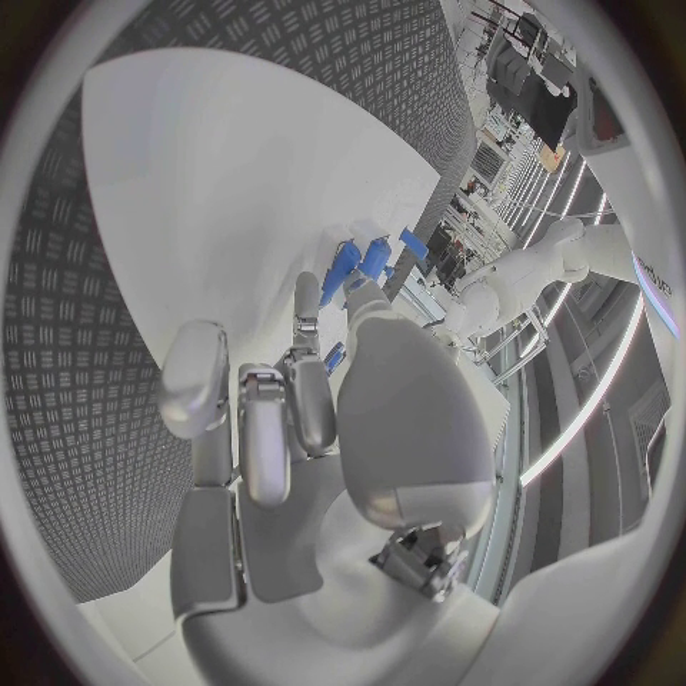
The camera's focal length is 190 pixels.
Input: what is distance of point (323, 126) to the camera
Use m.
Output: 0.067
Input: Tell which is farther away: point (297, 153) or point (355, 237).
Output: point (355, 237)
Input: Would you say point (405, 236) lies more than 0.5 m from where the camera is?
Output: No.
